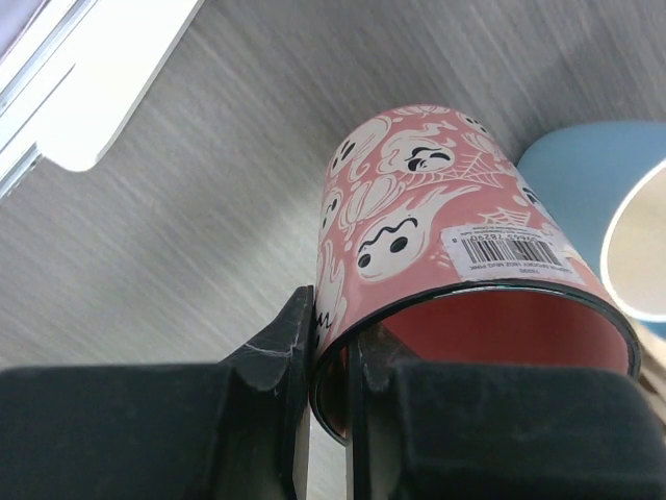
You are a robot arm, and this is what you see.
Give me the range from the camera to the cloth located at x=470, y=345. I can't spot any cloth.
